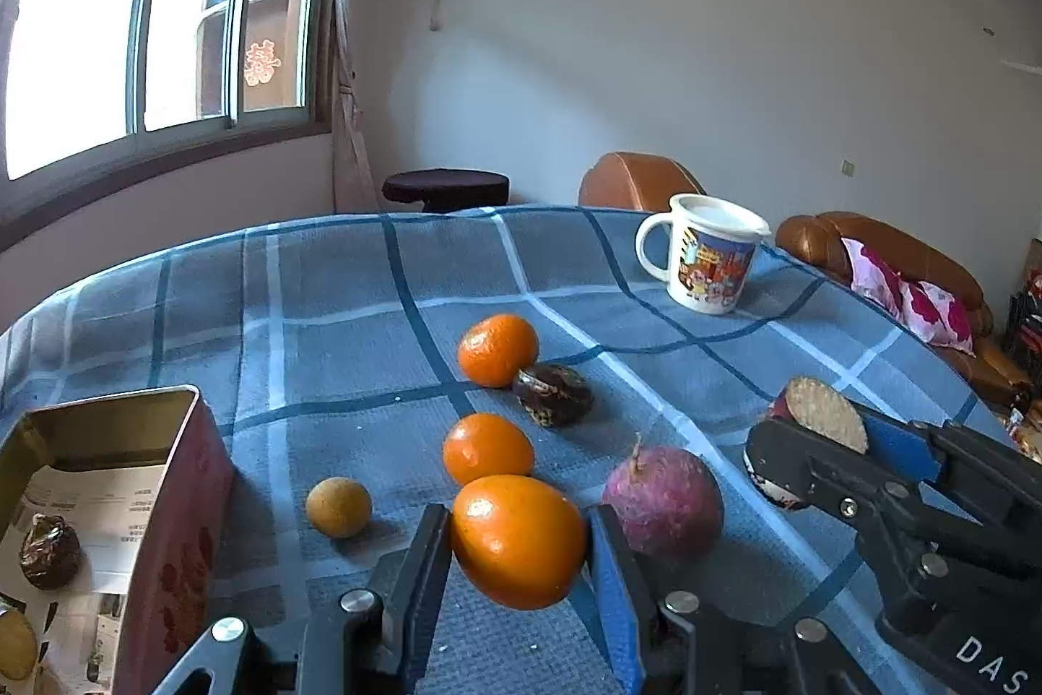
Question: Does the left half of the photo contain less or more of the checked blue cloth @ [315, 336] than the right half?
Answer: more

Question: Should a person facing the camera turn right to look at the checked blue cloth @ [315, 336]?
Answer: yes

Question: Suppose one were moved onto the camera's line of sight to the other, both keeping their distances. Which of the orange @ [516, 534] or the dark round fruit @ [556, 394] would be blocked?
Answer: the dark round fruit

